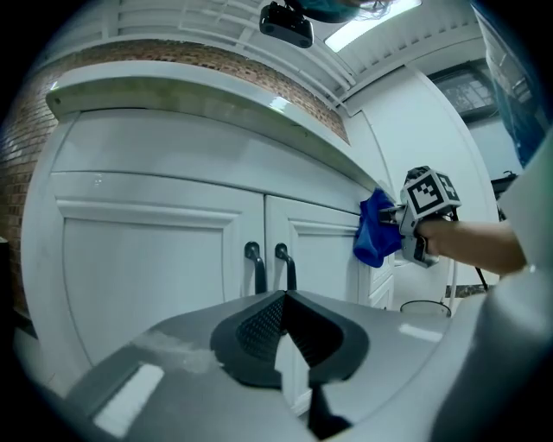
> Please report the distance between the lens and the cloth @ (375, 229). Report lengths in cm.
27.0 centimetres.
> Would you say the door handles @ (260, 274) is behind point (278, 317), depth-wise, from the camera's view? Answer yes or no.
Yes.
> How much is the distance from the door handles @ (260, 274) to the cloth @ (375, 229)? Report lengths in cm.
28.1 centimetres.
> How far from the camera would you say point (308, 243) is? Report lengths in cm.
18.9 centimetres.
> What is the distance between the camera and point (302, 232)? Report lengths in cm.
18.4 centimetres.
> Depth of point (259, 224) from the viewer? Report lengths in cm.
15.2 centimetres.
